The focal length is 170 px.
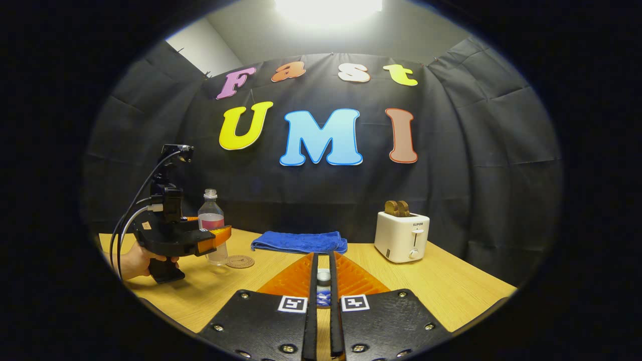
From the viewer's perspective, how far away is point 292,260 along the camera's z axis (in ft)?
1.494

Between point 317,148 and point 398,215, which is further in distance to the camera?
point 317,148

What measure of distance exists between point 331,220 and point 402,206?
298 mm

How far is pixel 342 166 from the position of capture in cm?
65.2

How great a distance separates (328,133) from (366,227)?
0.486m

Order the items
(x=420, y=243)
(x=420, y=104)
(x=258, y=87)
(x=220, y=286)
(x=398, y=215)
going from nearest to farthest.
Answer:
1. (x=220, y=286)
2. (x=420, y=243)
3. (x=398, y=215)
4. (x=420, y=104)
5. (x=258, y=87)

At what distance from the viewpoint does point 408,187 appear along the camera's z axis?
0.630 metres

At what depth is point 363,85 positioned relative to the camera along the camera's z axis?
674 mm

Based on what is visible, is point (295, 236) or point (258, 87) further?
point (258, 87)

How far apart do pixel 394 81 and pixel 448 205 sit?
2.591 feet

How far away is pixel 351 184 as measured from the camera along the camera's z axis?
64.6 cm

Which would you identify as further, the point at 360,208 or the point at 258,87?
the point at 258,87

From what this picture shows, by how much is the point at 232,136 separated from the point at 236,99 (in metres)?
0.298

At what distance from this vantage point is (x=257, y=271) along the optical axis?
355mm

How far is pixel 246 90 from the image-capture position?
0.730 meters

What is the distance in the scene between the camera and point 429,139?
0.633 m

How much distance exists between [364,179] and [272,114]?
56.5cm

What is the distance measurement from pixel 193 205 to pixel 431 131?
1.357 m

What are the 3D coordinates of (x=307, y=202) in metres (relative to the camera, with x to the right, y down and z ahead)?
(-0.059, 0.087, 0.660)

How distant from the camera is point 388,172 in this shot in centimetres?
63.9

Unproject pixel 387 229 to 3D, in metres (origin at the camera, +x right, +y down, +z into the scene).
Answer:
(0.214, 0.169, 0.475)

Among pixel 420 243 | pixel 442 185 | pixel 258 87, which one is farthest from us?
pixel 258 87

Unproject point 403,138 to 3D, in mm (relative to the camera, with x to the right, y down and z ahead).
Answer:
(375, -241, 643)
